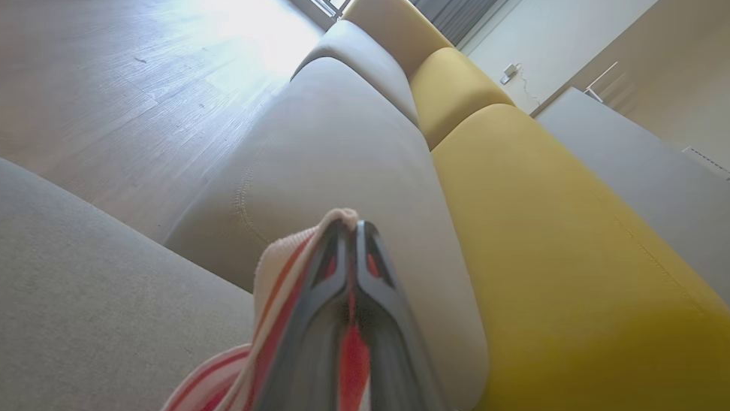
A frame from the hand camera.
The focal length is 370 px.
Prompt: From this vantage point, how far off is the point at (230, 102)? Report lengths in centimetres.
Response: 136.2 centimetres

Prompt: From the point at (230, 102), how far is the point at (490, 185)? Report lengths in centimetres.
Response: 97.2 centimetres

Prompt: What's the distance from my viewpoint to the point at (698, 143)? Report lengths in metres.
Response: 1.307 metres

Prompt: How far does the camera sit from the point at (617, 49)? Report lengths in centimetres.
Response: 158.3 centimetres

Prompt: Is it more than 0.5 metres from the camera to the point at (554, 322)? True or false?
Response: True

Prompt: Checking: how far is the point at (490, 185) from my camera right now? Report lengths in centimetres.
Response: 108.7 centimetres

